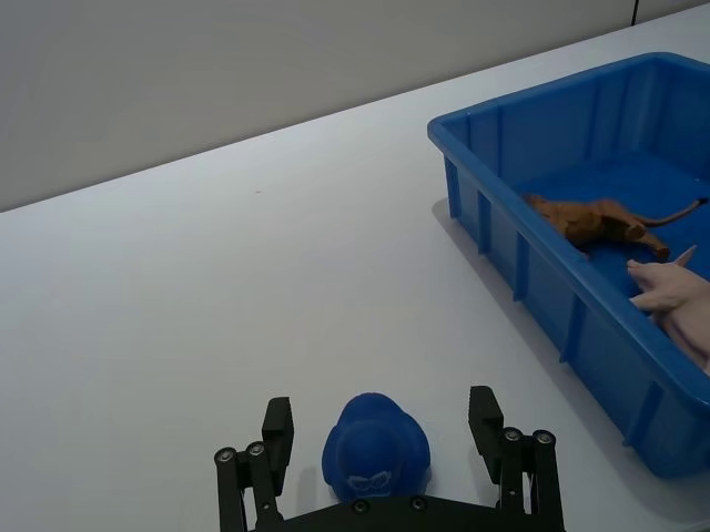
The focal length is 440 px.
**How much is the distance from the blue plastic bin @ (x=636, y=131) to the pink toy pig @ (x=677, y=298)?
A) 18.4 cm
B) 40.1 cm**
A

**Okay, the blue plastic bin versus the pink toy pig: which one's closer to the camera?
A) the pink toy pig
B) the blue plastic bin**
A

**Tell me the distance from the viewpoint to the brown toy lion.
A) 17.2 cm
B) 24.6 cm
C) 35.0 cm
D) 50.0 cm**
B

